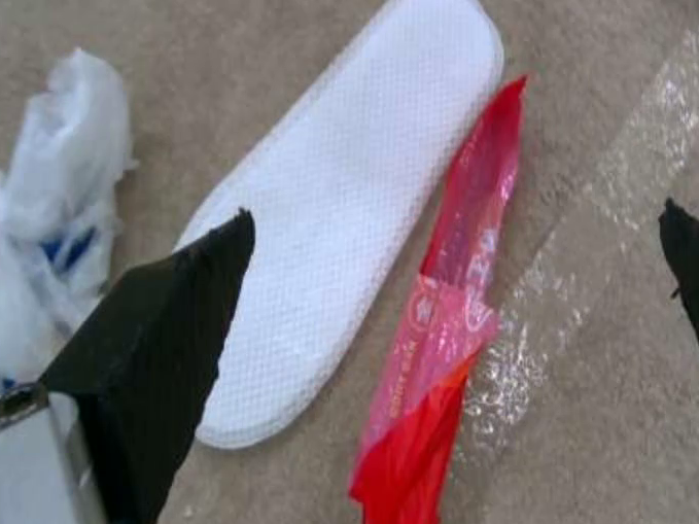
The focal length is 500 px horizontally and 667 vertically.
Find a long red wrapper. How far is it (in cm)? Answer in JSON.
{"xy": [445, 312], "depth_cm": 27.3}
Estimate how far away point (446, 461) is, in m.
0.26
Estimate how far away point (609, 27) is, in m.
0.35
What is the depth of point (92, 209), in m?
0.29
